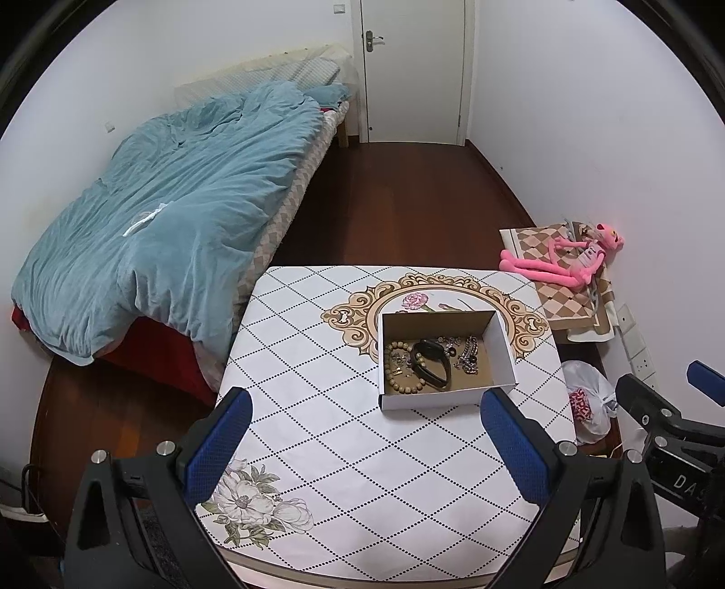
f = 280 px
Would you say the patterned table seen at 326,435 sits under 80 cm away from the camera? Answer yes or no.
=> Yes
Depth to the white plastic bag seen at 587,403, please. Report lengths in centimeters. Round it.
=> 57 cm
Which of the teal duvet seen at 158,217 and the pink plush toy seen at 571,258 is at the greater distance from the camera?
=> The pink plush toy
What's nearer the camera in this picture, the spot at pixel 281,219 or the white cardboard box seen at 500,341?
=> The white cardboard box seen at 500,341
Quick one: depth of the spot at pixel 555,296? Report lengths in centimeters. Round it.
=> 75 cm
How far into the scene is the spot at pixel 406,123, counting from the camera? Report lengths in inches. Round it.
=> 77 in
